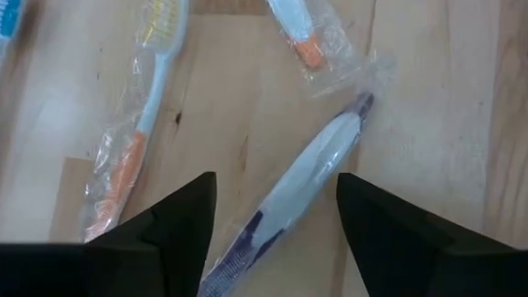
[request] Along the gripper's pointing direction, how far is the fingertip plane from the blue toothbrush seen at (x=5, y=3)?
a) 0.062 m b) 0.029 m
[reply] a) 0.062 m
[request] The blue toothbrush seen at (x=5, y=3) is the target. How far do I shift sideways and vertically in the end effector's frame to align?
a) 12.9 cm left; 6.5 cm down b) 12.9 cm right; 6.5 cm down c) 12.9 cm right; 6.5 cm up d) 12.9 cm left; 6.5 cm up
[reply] d) 12.9 cm left; 6.5 cm up
